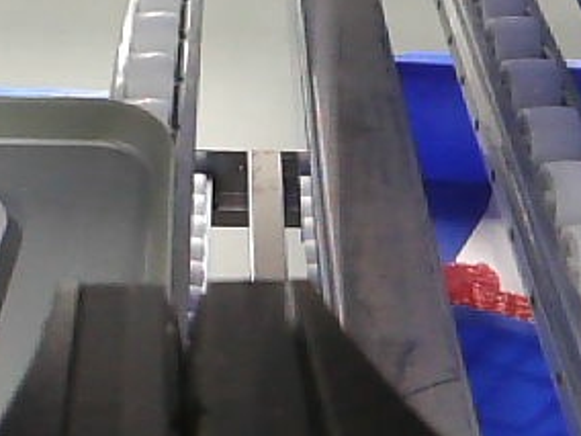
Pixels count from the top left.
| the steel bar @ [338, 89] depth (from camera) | 41.3 centimetres |
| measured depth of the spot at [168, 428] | 9.0 centimetres |
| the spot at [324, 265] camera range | 34.0 centimetres |
